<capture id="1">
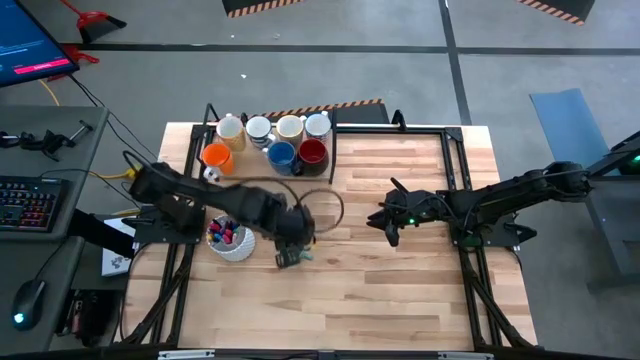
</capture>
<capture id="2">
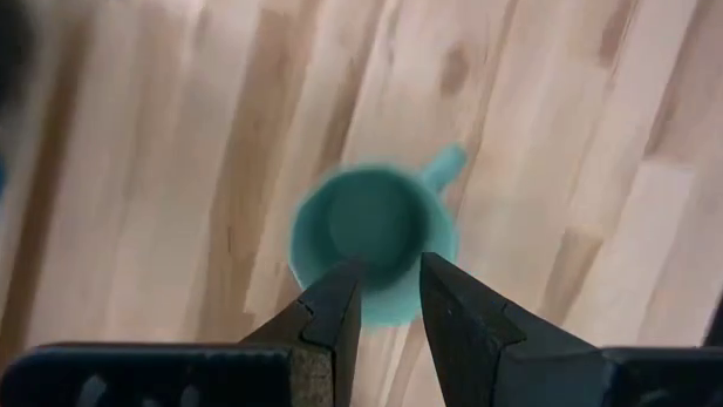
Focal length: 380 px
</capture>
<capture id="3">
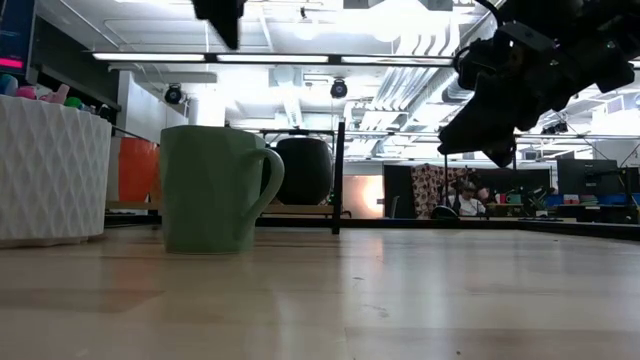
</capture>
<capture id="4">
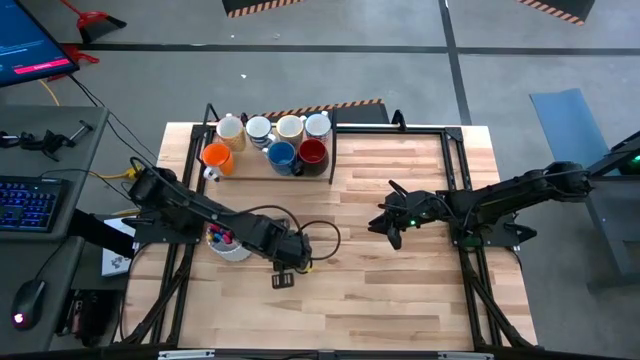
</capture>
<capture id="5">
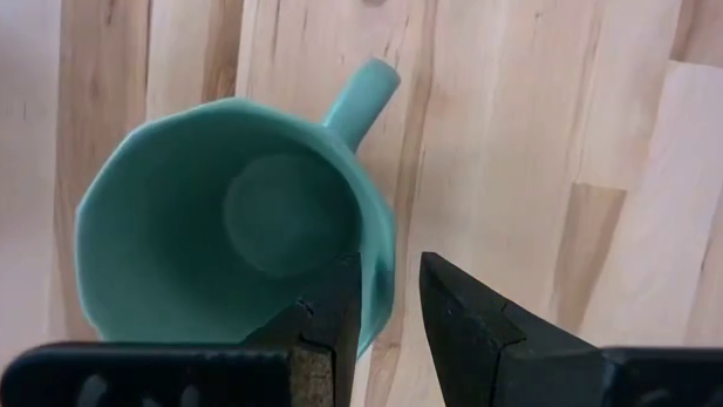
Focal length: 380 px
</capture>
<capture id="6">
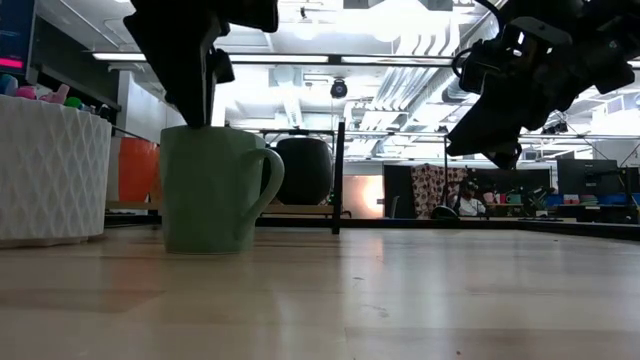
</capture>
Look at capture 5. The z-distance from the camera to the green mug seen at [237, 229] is 189mm.
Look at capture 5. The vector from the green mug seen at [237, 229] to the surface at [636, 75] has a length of 221mm.
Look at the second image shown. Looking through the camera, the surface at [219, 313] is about 303mm away.
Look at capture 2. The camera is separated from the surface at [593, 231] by 294mm.
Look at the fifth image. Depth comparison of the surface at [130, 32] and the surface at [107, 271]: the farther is the surface at [130, 32].
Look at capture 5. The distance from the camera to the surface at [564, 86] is 196mm.
